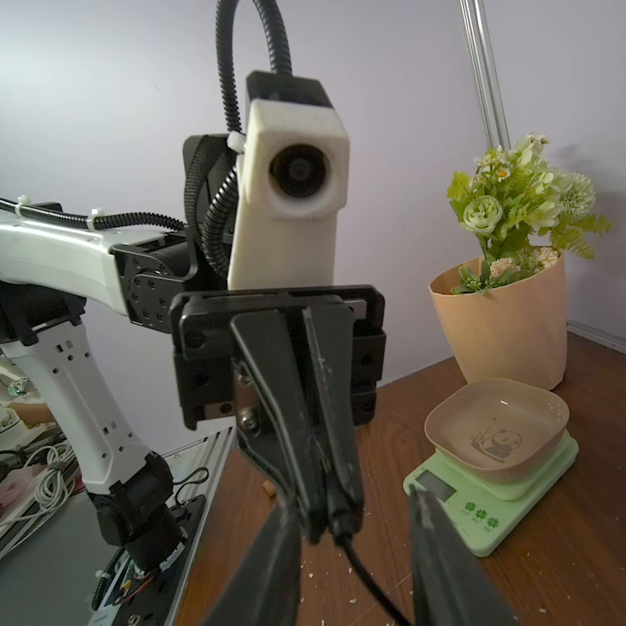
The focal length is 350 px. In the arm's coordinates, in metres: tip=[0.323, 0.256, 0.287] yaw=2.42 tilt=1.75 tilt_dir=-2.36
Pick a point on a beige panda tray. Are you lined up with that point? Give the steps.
Beige panda tray: pixel (498, 424)
Spot straight below the gripper: (354, 537)
Error right in the image ≈ 0.130 m
Error up in the image ≈ 0.312 m
Image right, in the arm's axes = (cos(yaw), sin(yaw)) = (cos(2.42), sin(2.42)) = (-0.751, 0.661)
Image up, in the arm's axes = (-sin(yaw), cos(yaw)) = (-0.661, -0.751)
Move = error right · image right + error up · image up = 0.130 · (-0.751, 0.661) + 0.312 · (-0.661, -0.751) = (-0.304, -0.148) m
Goal = tip + move = (0.323, 0.256) + (-0.304, -0.148) = (0.019, 0.108) m
Distance to move = √((-0.304)² + (-0.148)²) = 0.338 m
Lined up (within 0.02 m)? 0.338 ≥ 0.02, so no
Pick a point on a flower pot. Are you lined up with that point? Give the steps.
Flower pot: pixel (505, 327)
Spot straight below the gripper: (354, 537)
Error right in the image ≈ 0.187 m
Error up in the image ≈ 0.380 m
Image right, in the arm's axes = (cos(yaw), sin(yaw)) = (cos(2.42), sin(2.42)) = (-0.751, 0.661)
Image up, in the arm's axes = (-sin(yaw), cos(yaw)) = (-0.661, -0.751)
Move = error right · image right + error up · image up = 0.187 · (-0.751, 0.661) + 0.380 · (-0.661, -0.751) = (-0.392, -0.162) m
Goal = tip + move = (0.323, 0.256) + (-0.392, -0.162) = (-0.069, 0.094) m
Distance to move = √((-0.392)² + (-0.162)²) = 0.424 m
Lined up (within 0.02 m)? 0.424 ≥ 0.02, so no
